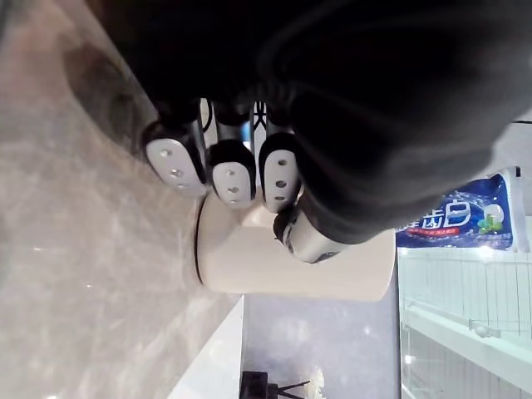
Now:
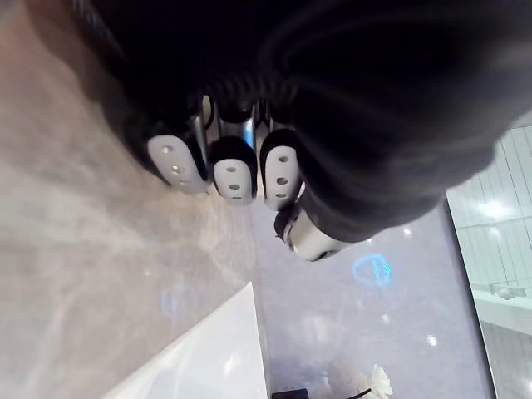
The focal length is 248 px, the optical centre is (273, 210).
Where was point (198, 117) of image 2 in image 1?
on the gripper
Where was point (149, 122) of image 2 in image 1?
on the gripper
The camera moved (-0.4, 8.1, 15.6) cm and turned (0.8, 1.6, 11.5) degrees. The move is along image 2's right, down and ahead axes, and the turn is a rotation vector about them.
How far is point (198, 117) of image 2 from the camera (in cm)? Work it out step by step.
Same point in image 1: it moves with the camera, so can't triangulate
Depth by eye ≈ 8.3 cm
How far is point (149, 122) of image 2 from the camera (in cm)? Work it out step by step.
Same point in image 1: it moves with the camera, so can't triangulate
Depth by eye ≈ 8.5 cm
